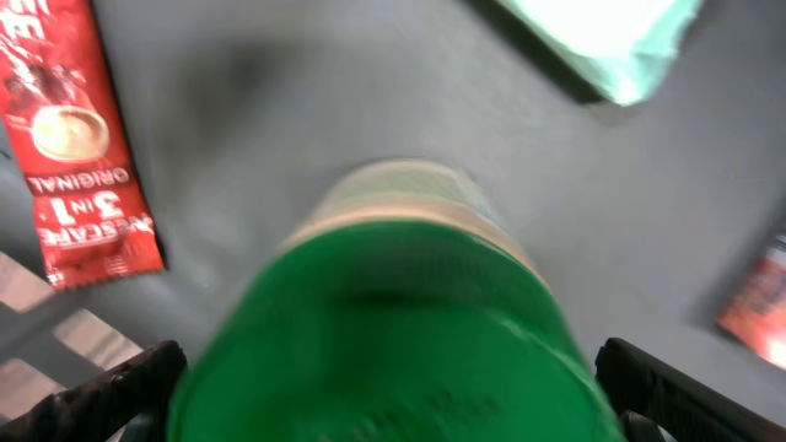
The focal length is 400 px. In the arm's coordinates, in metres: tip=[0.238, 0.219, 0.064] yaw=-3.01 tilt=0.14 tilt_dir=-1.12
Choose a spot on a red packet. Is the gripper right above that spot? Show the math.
Red packet: pixel (752, 318)
Going straight down, the gripper lands at: (398, 275)
Gap right in the image ≈ 0.109 m
Gap up in the image ≈ -0.002 m
Image right, in the arm's axes = (cos(yaw), sin(yaw)) = (cos(-3.01), sin(-3.01)) = (-0.991, -0.131)
Image up, in the arm's axes = (-sin(yaw), cos(yaw)) = (0.131, -0.991)
Move = gap right × image right + gap up × image up = 0.109 × (-0.991, -0.131) + (-0.002) × (0.131, -0.991) = (-0.108, -0.012) m
New position = tip + move = (0.238, 0.219) + (-0.108, -0.012) = (0.130, 0.207) m
Length of the move = √((-0.108)² + (-0.012)²) = 0.109 m
Lined up (within 0.02 m)? 0.109 ≥ 0.02, so no
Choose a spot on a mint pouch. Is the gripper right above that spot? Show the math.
Mint pouch: pixel (615, 37)
Going straight down, the gripper lands at: (398, 275)
Gap right in the image ≈ 0.049 m
Gap up in the image ≈ 0.074 m
Image right, in the arm's axes = (cos(yaw), sin(yaw)) = (cos(-3.01), sin(-3.01)) = (-0.991, -0.131)
Image up, in the arm's axes = (-sin(yaw), cos(yaw)) = (0.131, -0.991)
Move = gap right × image right + gap up × image up = 0.049 × (-0.991, -0.131) + 0.074 × (0.131, -0.991) = (-0.039, -0.080) m
New position = tip + move = (0.238, 0.219) + (-0.039, -0.080) = (0.199, 0.139) m
Length of the move = √((-0.039)² + (-0.080)²) = 0.089 m
Lined up (within 0.02 m)? 0.089 ≥ 0.02, so no
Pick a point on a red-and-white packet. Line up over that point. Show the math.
Red-and-white packet: pixel (58, 106)
Going straight down, the gripper lands at: (398, 275)
Gap right in the image ≈ -0.098 m
Gap up in the image ≈ 0.056 m
Image right, in the arm's axes = (cos(yaw), sin(yaw)) = (cos(-3.01), sin(-3.01)) = (-0.991, -0.131)
Image up, in the arm's axes = (-sin(yaw), cos(yaw)) = (0.131, -0.991)
Move = gap right × image right + gap up × image up = -0.098 × (-0.991, -0.131) + 0.056 × (0.131, -0.991) = (0.104, -0.043) m
New position = tip + move = (0.238, 0.219) + (0.104, -0.043) = (0.342, 0.176) m
Length of the move = √(0.104² + (-0.043)²) = 0.113 m
Already lined up (within 0.02 m)? 0.113 ≥ 0.02, so no
